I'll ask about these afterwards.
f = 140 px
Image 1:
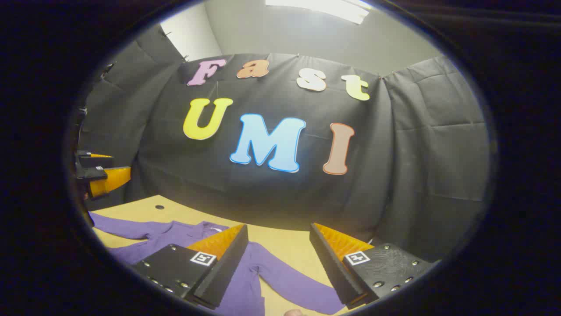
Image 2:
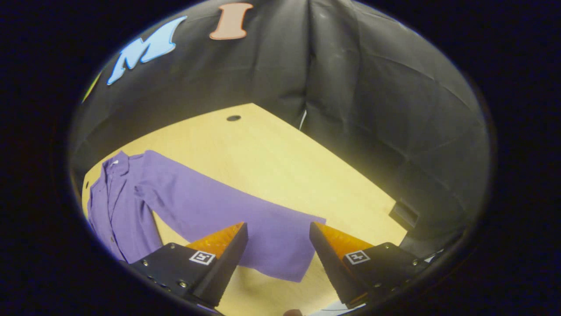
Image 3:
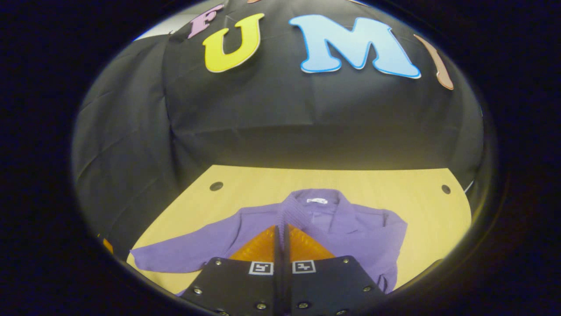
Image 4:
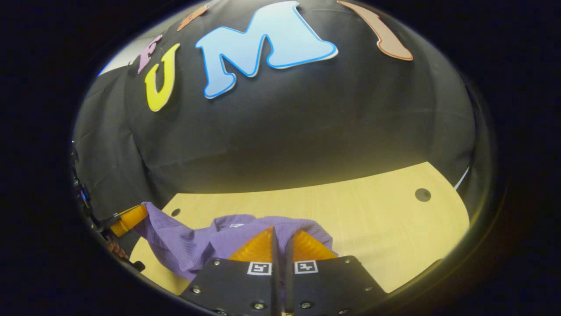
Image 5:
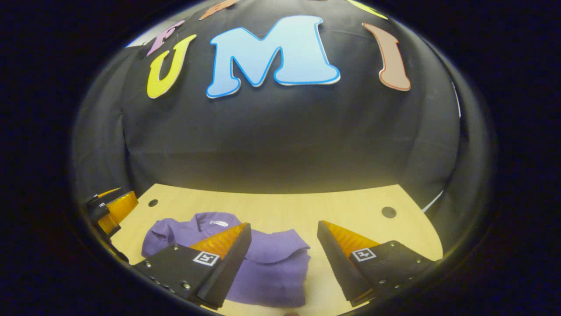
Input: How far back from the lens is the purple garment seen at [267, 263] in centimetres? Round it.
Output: About 20 centimetres.
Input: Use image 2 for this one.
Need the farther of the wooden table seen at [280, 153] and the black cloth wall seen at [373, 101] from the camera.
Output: It's the black cloth wall.
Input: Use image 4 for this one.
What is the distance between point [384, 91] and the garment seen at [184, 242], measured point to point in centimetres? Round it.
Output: My estimate is 52 centimetres.
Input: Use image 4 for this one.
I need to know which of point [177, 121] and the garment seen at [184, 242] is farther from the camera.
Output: Farther: point [177, 121]
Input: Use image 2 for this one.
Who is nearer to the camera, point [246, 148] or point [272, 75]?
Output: Point [246, 148].
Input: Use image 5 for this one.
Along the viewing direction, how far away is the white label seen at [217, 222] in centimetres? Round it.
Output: Roughly 32 centimetres from the viewpoint.
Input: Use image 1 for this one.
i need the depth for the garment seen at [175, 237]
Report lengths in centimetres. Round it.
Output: About 34 centimetres from the camera.
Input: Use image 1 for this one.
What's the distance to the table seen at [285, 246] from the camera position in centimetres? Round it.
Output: About 49 centimetres from the camera.
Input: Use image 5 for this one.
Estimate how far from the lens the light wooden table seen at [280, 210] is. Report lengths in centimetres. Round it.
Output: Approximately 37 centimetres.
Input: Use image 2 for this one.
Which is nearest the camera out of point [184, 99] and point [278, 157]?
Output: Looks like point [278, 157].
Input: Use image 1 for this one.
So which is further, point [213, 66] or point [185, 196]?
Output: Point [213, 66] is more distant.
